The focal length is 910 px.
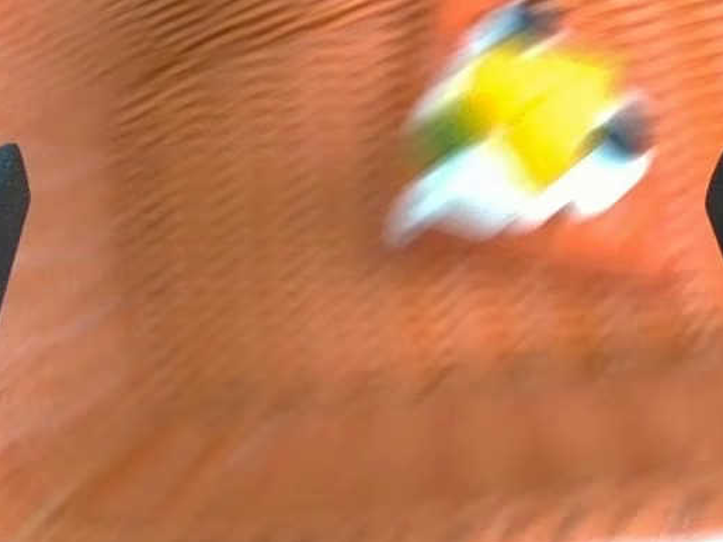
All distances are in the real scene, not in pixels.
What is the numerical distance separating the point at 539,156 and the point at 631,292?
6.7 centimetres

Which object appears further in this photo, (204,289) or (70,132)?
(204,289)

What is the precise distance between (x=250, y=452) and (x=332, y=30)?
145 millimetres

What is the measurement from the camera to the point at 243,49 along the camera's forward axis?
316mm

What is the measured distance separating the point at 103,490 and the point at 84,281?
67 mm

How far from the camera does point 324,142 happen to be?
0.309 meters

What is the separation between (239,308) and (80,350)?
0.057 meters

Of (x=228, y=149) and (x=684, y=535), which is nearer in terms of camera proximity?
(x=684, y=535)

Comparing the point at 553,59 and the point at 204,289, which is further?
the point at 204,289

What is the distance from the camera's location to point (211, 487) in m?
0.246

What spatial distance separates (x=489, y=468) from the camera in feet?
0.757

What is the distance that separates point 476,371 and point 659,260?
0.208ft

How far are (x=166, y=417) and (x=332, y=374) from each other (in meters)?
0.055

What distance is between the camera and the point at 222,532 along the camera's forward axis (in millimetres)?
225

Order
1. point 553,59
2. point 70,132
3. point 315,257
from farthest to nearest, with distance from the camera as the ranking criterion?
point 315,257 → point 70,132 → point 553,59

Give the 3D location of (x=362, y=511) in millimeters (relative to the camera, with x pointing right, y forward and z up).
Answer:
(0, 223, -58)

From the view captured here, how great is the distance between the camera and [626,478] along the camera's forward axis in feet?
0.711

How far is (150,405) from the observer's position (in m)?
0.288

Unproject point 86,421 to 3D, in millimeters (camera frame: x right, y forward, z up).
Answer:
(-81, 264, -44)

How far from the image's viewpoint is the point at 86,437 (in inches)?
10.28

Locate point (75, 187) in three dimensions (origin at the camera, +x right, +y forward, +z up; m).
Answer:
(-0.091, 0.280, 0.026)

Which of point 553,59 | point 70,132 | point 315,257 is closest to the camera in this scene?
point 553,59

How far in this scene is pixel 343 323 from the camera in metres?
0.300
